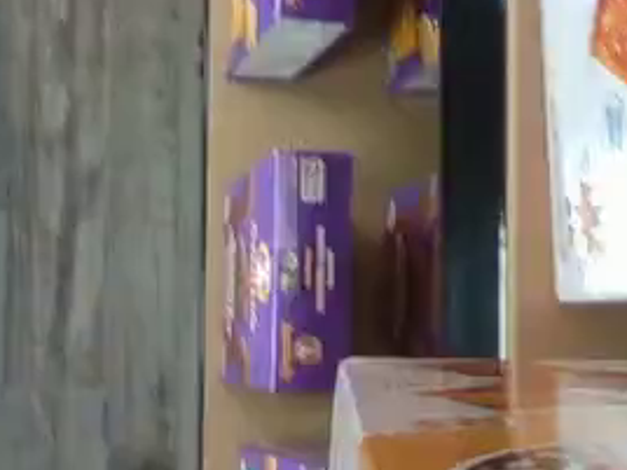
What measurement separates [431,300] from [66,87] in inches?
13.50

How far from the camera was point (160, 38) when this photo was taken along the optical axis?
3.553ft

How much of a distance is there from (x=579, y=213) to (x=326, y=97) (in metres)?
0.693

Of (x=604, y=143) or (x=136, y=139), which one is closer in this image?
(x=604, y=143)

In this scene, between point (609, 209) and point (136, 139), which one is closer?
point (609, 209)

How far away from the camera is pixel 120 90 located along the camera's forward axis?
1074 mm

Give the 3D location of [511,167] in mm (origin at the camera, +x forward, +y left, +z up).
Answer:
(367, -52, 18)

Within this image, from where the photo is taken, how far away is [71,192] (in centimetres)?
106.1

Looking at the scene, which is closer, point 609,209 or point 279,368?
point 609,209

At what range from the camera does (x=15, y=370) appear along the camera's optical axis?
1043 millimetres

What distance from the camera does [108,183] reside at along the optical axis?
1067 millimetres

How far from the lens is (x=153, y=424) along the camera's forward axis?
1060 mm

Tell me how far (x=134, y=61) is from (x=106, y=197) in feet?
0.346

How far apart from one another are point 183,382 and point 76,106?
221 millimetres

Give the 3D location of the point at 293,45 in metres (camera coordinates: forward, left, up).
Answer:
(0.897, 0.013, 0.121)

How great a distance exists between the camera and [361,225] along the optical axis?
102.5cm

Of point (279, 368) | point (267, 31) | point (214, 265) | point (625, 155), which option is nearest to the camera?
point (625, 155)

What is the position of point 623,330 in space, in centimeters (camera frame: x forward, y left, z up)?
(36.6, -8.1, -2.5)

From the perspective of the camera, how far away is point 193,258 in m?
1.075

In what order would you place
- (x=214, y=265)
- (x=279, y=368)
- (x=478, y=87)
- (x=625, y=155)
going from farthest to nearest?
(x=214, y=265) → (x=279, y=368) → (x=478, y=87) → (x=625, y=155)

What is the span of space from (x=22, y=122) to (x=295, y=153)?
318 millimetres

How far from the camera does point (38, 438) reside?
1.043 metres

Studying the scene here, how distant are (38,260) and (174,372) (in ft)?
0.425
